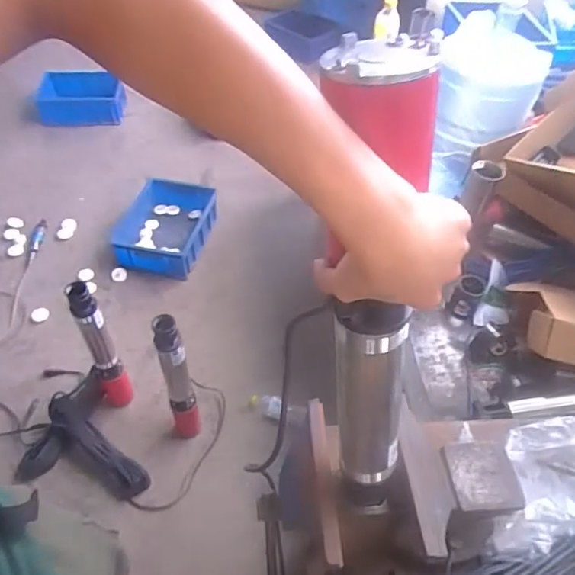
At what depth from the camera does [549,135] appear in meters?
1.340

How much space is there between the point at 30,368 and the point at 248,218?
1.063 meters

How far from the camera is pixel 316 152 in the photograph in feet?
0.968

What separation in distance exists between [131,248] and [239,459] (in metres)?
0.926

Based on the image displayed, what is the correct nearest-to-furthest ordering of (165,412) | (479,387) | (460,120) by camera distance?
(479,387) → (460,120) → (165,412)

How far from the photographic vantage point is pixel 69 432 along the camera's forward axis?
153.8cm

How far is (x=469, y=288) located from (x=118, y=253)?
4.459ft

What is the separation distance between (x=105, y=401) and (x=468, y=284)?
1.198 m

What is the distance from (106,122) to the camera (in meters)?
2.675

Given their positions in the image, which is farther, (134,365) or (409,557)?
(134,365)

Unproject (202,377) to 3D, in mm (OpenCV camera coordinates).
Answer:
(-287, 305, 1746)

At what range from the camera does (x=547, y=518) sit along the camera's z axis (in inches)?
27.45

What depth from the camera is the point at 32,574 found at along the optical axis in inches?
19.66

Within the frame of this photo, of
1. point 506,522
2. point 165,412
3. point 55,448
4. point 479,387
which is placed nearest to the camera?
point 506,522

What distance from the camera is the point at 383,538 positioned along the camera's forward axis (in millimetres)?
731

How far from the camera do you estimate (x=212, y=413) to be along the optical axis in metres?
1.674

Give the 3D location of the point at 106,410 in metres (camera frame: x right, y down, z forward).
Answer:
(-0.586, 0.399, 1.675)

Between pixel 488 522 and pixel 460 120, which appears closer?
pixel 488 522

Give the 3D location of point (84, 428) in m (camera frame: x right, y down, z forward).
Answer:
(-0.608, 0.421, 1.547)

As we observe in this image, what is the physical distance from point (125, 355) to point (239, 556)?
2.566ft

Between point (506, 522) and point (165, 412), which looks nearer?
point (506, 522)

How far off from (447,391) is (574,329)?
10.49 inches

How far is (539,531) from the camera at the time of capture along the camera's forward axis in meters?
0.695
